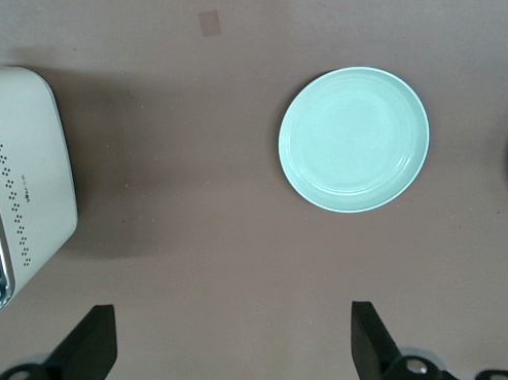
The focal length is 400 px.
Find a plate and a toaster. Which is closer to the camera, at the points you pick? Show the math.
Plate: pixel (355, 130), depth ≈ 53.8 cm
Toaster: pixel (3, 213), depth ≈ 39.6 cm
Compare the depths: 39.6 < 53.8
Closer: toaster
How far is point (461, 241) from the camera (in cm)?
59.7
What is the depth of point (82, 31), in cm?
50.3
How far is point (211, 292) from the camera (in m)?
0.622
